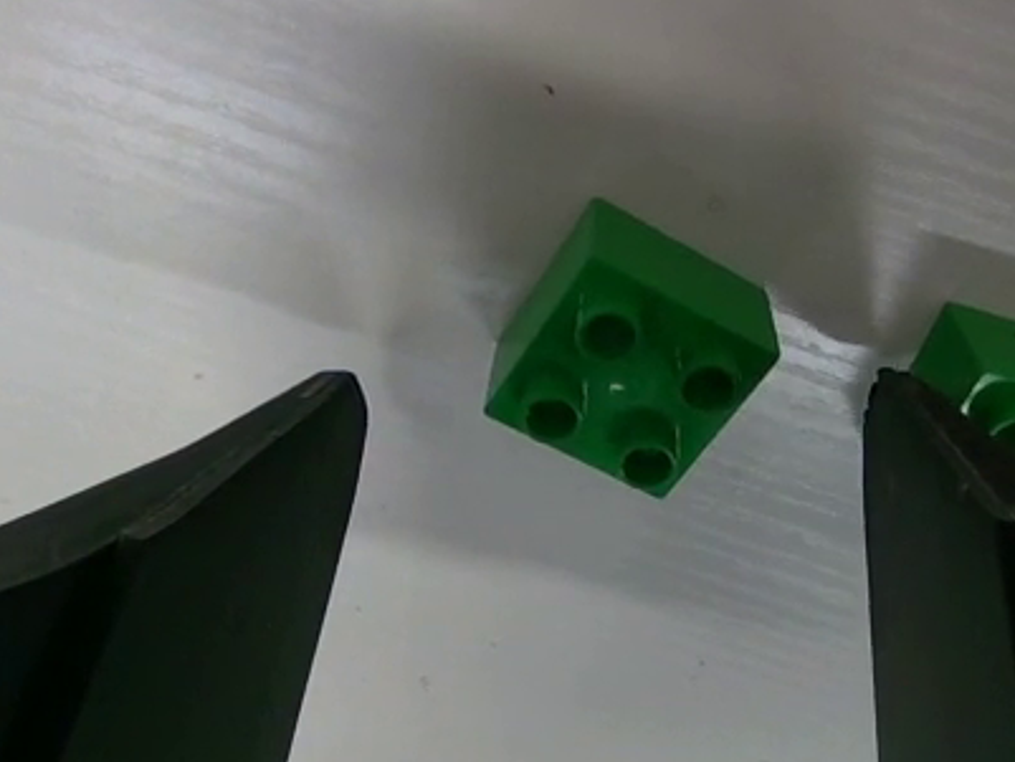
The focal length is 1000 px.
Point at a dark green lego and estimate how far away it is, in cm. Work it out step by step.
Position in the image: (641, 343)
Endpoints: (578, 456), (692, 251)
Apparent size = √((692 - 578)² + (456 - 251)²) = 235 px
Real size ≈ 3.4 cm
Depth = focal length × real size / apparent size = 1000 × 3.4 / 235 = 14.5 cm
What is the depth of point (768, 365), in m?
0.14
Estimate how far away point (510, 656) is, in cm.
19.6
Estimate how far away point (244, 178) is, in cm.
14.7
